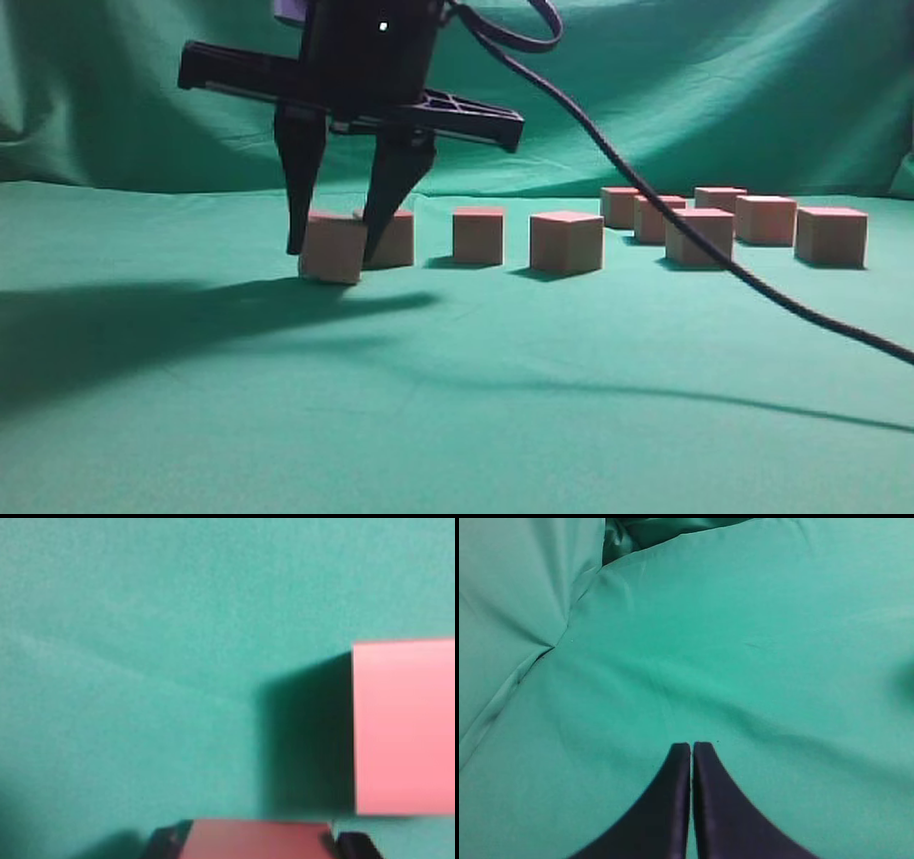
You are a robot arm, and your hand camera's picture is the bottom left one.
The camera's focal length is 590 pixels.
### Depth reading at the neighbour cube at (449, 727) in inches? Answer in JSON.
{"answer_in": 3.8}

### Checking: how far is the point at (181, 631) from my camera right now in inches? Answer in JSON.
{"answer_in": 5.5}

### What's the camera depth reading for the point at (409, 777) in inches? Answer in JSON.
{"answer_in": 3.9}

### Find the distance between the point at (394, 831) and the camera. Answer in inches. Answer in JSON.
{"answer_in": 5.1}

